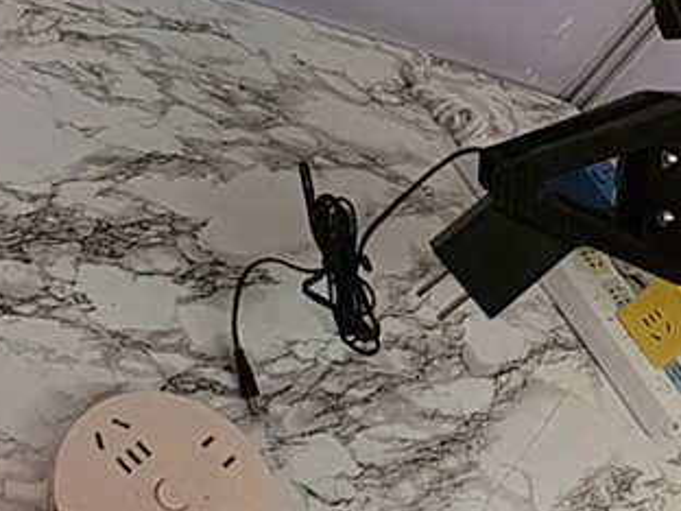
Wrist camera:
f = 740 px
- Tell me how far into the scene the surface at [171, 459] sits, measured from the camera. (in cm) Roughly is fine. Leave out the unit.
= 30
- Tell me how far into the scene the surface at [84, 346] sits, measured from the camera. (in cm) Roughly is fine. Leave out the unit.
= 35
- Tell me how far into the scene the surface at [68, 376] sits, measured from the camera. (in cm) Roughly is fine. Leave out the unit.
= 33
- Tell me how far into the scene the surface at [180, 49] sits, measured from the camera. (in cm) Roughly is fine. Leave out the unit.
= 55
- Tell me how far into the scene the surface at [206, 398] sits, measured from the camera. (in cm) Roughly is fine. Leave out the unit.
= 37
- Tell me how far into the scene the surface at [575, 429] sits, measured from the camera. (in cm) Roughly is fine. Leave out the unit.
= 50
